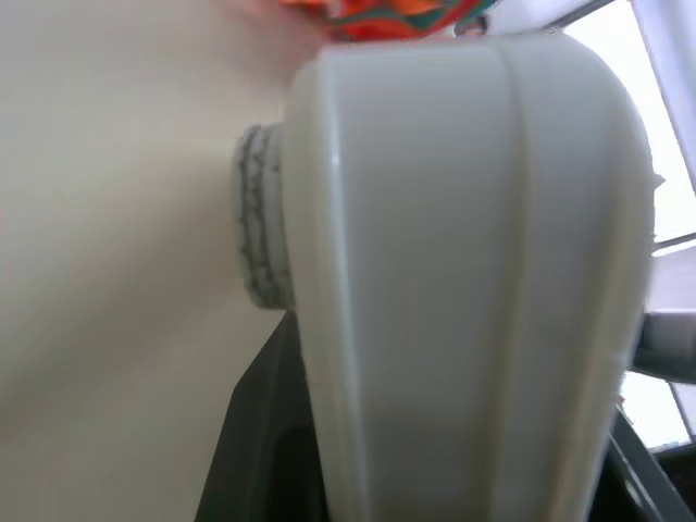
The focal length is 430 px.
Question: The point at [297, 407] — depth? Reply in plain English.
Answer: The camera sees the point at [297, 407] at a depth of 64mm.

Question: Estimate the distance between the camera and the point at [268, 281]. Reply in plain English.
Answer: The point at [268, 281] appears at a camera distance of 64mm.

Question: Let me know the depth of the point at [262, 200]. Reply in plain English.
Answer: The range from the camera to the point at [262, 200] is 62mm.

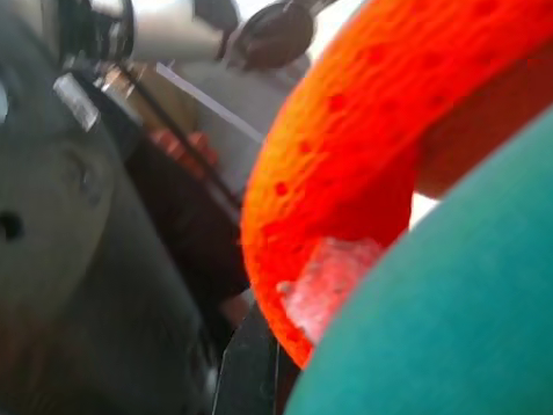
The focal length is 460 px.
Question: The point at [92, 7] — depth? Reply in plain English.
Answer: The camera sees the point at [92, 7] at a depth of 293mm.

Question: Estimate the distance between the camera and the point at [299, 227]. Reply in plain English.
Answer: The point at [299, 227] appears at a camera distance of 64mm.

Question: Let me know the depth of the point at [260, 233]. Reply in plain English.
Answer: The range from the camera to the point at [260, 233] is 63mm.

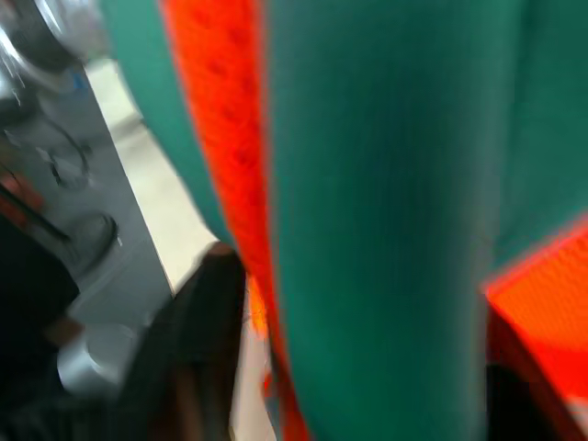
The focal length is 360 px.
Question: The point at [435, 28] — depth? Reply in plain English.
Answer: The camera sees the point at [435, 28] at a depth of 49mm.

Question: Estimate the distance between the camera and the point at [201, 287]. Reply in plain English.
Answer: The point at [201, 287] appears at a camera distance of 72mm.

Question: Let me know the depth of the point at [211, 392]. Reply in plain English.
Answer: The range from the camera to the point at [211, 392] is 62mm.

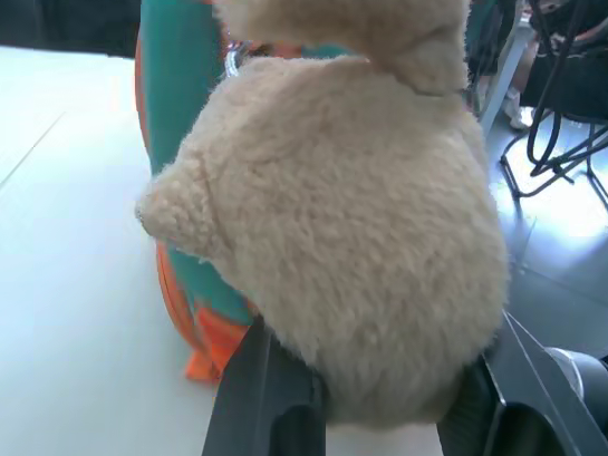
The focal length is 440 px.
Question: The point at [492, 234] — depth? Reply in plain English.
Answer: The camera sees the point at [492, 234] at a depth of 62mm.

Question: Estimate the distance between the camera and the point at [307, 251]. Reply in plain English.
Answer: The point at [307, 251] appears at a camera distance of 61mm.

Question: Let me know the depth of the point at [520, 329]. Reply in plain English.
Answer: The range from the camera to the point at [520, 329] is 66mm.

